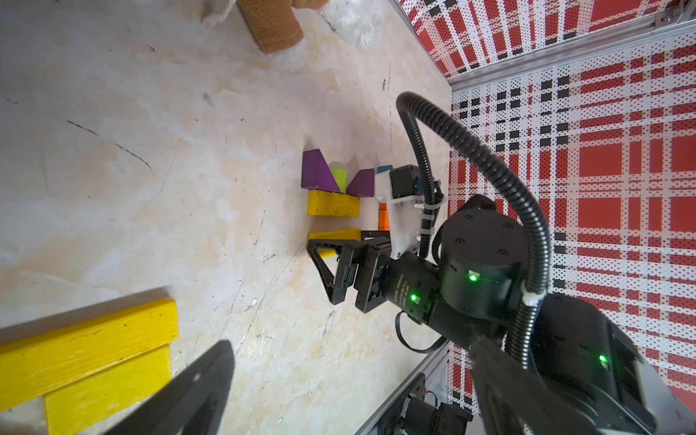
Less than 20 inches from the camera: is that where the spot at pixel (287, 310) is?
Yes
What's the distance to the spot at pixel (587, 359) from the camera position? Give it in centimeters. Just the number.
17.7
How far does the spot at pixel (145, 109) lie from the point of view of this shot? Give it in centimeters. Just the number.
18.0
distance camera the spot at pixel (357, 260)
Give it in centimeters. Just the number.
25.1
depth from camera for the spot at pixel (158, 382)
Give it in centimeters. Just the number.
18.4
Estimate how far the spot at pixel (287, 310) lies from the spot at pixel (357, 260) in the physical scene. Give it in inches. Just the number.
4.2
